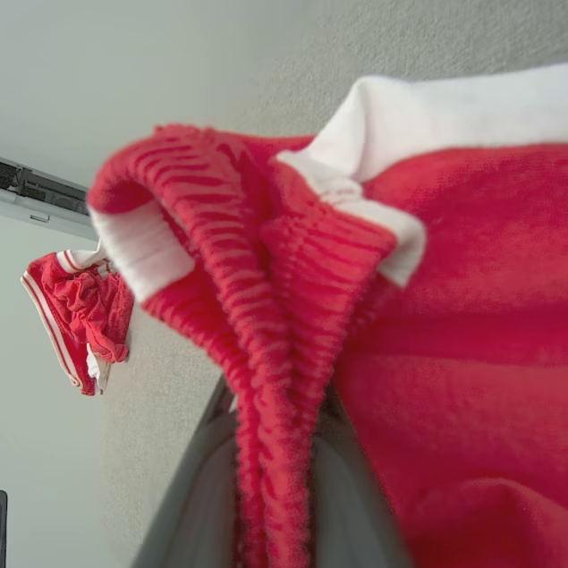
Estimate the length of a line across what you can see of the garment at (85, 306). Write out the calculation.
True span ≈ 14.1 cm
Opposite edges: (60, 251), (111, 362)
Apparent span = √((111 − 60)² + (362 − 251)²) = 122 px
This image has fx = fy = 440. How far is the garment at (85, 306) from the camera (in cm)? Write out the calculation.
Distance from the camera = focal length × true span / apparent span = 440 × 14.1 / 122 = 50.9 cm
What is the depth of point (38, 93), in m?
0.867
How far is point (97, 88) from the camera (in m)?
0.841
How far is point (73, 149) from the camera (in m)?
1.042
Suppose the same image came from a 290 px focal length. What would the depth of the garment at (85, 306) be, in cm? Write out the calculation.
Distance from the camera = focal length × true span / apparent span = 290 × 14.1 / 122 = 33.5 cm
